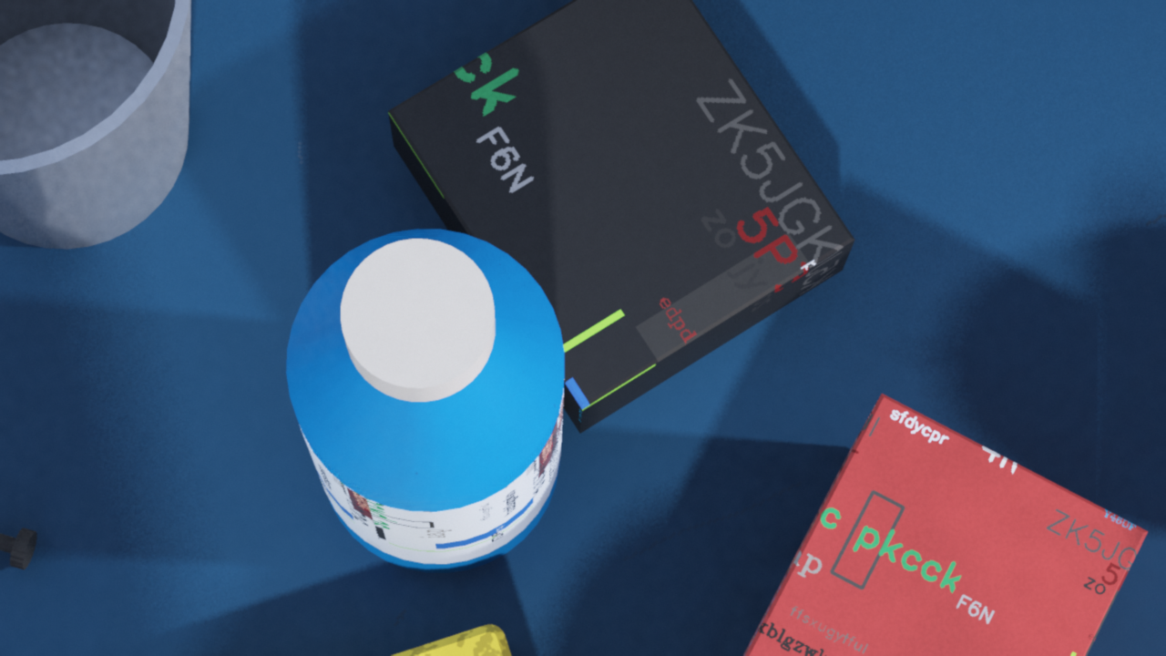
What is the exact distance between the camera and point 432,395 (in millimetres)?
570

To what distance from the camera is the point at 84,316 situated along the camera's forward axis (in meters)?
0.713

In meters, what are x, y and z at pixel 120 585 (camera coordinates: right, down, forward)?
(-0.111, 0.062, 0.697)

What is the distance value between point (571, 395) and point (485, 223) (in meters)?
0.046

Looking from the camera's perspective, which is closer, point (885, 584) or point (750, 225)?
point (885, 584)

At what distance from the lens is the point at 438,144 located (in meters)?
0.692

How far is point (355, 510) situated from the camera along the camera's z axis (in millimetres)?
644

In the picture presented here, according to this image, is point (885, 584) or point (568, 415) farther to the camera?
point (568, 415)

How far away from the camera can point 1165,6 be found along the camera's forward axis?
73.6cm

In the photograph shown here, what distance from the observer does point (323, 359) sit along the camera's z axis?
23.29 inches

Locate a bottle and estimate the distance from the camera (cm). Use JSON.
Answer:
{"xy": [430, 397], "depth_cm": 57.1}

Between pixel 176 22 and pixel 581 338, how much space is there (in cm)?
12.7

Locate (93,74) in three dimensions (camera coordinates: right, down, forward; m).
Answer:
(-0.122, -0.063, 0.723)

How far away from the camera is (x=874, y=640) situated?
2.079 feet

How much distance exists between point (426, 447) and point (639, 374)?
0.105 m

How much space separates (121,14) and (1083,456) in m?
0.259

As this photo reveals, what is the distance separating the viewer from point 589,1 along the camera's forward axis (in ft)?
2.301
